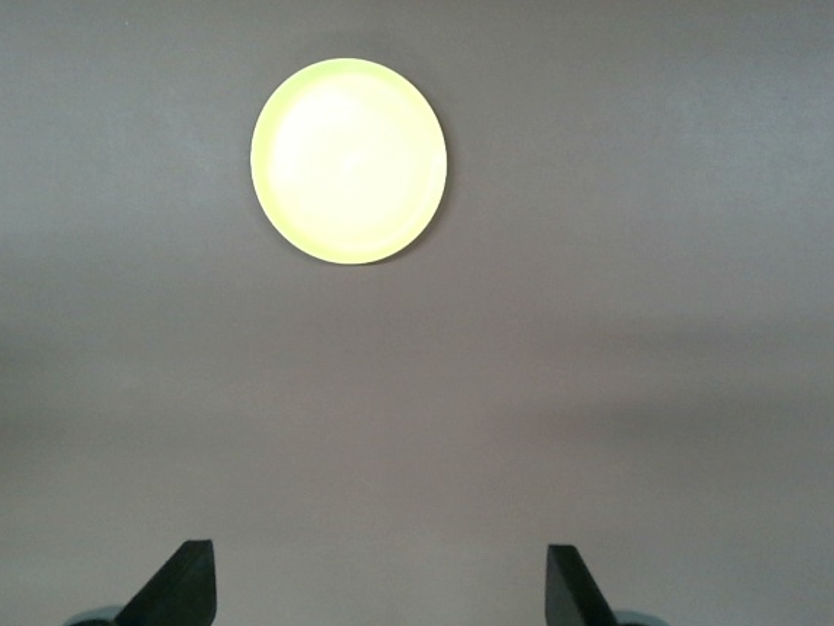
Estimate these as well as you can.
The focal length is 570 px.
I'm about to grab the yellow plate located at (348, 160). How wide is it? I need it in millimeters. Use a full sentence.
To fit around the yellow plate located at (348, 160), the fingers should spread 184 mm.
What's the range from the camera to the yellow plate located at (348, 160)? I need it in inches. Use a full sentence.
Measured from the camera, the yellow plate located at (348, 160) is 21.1 in away.
